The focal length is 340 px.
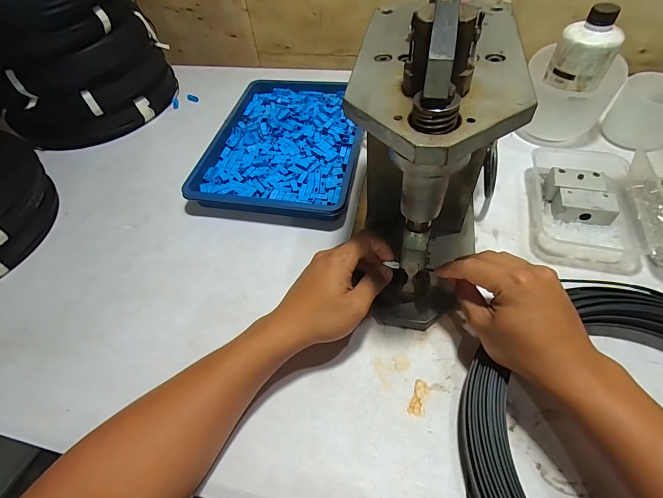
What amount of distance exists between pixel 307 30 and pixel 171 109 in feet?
1.18

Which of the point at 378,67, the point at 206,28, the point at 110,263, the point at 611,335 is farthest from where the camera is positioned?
the point at 206,28

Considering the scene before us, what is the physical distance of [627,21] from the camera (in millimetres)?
652

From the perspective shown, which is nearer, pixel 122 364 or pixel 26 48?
pixel 122 364

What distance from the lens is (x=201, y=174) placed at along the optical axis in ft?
1.69

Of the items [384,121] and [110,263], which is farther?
[110,263]

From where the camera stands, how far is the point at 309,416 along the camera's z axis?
323 mm

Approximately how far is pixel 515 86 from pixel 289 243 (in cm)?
31.0

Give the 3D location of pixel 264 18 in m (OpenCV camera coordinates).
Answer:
(-0.152, -0.523, 0.777)

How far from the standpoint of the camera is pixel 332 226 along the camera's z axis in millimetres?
475

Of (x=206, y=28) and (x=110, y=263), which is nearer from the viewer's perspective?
(x=110, y=263)

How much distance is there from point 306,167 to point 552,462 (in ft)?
1.46

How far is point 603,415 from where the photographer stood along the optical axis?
231 mm

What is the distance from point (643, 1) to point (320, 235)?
74.7cm

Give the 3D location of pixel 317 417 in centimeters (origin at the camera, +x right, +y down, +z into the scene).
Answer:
(-1.3, 16.1, 32.3)

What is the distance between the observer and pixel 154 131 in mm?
637

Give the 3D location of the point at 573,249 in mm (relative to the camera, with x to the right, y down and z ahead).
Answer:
(289, 1, 405)

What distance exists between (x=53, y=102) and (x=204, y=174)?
28.5cm

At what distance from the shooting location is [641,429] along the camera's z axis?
0.723 feet

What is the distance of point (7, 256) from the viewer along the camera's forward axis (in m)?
0.44

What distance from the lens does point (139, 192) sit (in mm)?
542

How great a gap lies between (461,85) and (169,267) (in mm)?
394

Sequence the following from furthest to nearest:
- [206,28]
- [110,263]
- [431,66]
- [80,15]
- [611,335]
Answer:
[206,28] > [80,15] > [110,263] > [611,335] > [431,66]
